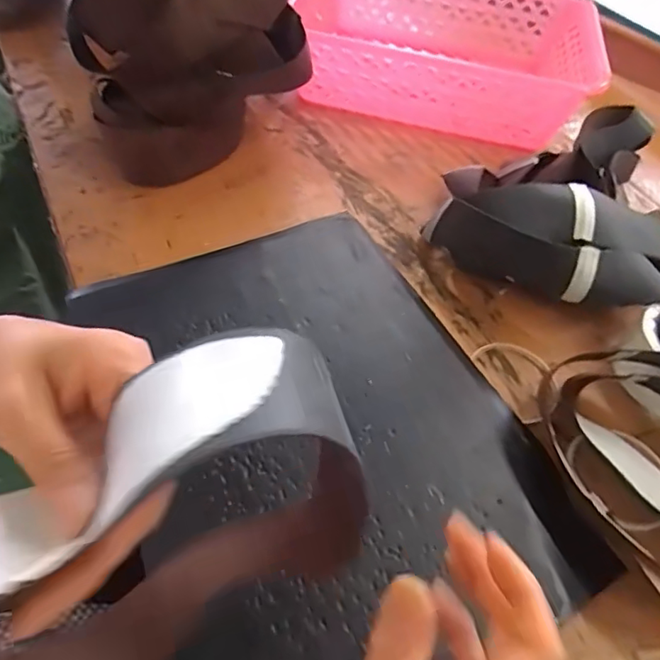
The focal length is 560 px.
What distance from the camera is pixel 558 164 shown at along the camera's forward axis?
26.57 inches

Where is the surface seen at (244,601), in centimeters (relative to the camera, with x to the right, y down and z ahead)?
(-5.6, 17.8, 38.2)

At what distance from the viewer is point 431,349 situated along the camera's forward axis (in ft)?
1.736

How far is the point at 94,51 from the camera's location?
60.3 cm

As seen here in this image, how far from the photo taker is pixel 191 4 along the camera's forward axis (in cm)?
55.7

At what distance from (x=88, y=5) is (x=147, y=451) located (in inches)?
24.36

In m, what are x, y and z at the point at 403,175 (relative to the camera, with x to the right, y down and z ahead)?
(0.095, -0.200, 0.720)

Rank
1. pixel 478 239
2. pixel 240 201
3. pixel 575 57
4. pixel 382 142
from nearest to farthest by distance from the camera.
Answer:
pixel 478 239 < pixel 240 201 < pixel 382 142 < pixel 575 57

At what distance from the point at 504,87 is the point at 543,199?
0.240m

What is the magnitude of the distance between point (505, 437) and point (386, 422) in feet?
0.330

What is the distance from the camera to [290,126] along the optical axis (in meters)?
0.736

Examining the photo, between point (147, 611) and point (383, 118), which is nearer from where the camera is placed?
point (147, 611)

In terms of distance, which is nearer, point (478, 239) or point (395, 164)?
point (478, 239)

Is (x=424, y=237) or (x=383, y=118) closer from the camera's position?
(x=424, y=237)

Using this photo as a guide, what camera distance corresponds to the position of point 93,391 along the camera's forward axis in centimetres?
20.5

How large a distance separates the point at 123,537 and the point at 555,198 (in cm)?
48.4

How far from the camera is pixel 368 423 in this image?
1.549ft

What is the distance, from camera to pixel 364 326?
0.529 metres

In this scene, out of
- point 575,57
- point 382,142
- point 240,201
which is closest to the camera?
point 240,201

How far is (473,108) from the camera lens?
739 millimetres

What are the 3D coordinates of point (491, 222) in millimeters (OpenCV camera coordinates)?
(155, -105, 544)

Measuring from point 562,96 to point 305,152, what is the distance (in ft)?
1.053

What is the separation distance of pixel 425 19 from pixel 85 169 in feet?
2.000
